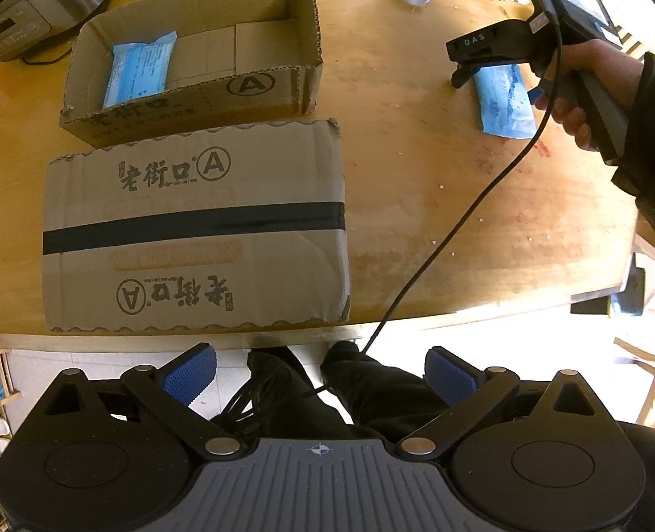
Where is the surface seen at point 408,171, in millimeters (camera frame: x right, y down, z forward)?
(76, -89, 298)

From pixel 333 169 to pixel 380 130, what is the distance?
12.5cm

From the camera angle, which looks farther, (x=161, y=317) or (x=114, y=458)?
(x=161, y=317)

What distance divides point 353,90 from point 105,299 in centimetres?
28.3

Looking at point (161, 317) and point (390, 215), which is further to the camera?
point (390, 215)

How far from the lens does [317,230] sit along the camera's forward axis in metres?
0.201

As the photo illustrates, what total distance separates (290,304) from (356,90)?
224 millimetres

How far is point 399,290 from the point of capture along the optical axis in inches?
11.58

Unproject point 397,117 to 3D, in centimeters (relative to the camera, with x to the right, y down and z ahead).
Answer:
(7.0, -14.6, 29.8)

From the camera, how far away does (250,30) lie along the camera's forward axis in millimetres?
278

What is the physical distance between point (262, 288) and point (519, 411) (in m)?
0.155

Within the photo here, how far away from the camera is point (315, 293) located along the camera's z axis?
0.659 feet

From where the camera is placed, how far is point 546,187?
316 millimetres

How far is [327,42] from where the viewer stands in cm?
29.3

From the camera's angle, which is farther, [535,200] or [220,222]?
[535,200]

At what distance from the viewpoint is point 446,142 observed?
0.994 ft

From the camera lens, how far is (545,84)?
21.1 cm

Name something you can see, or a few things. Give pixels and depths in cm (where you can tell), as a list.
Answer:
- flat taped cardboard box (192, 229): 19.3 cm
- cable (460, 223)
- open cardboard box (250, 84): 21.7 cm
